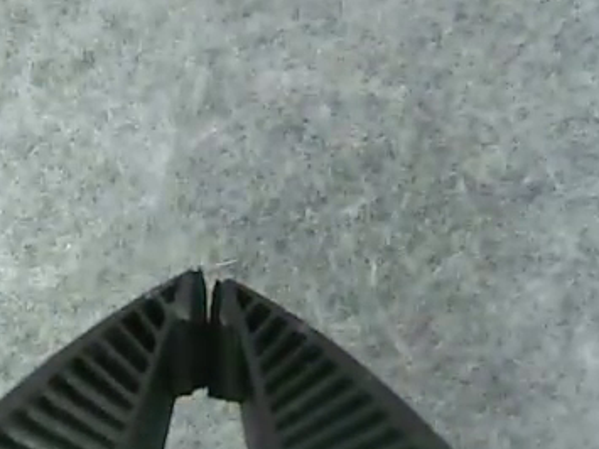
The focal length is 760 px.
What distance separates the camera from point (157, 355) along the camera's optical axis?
0.110m

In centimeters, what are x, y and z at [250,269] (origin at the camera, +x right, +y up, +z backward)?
(-1.1, -1.0, -16.7)

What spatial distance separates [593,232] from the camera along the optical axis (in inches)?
6.71

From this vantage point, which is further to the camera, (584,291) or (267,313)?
(584,291)

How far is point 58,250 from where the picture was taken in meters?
0.167

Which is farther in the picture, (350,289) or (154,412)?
(350,289)

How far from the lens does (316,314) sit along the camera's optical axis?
166 mm

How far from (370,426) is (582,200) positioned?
0.312ft

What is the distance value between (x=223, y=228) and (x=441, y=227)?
0.155 feet

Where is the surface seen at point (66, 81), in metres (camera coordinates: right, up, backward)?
(-0.054, 0.033, -0.172)

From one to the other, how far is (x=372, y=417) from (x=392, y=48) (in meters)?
0.099

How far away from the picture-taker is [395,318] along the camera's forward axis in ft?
0.546

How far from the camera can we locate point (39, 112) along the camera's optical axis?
17.1 cm

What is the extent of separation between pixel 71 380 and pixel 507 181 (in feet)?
0.351

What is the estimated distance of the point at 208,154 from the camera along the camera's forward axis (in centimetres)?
17.0

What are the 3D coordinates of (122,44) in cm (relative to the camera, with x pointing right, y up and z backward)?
(-4.1, 4.2, -17.3)

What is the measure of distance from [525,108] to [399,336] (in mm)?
58

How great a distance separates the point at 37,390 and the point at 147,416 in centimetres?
1.5

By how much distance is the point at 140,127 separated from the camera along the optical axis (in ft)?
0.561

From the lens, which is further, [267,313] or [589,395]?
[589,395]

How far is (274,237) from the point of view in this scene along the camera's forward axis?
168 millimetres
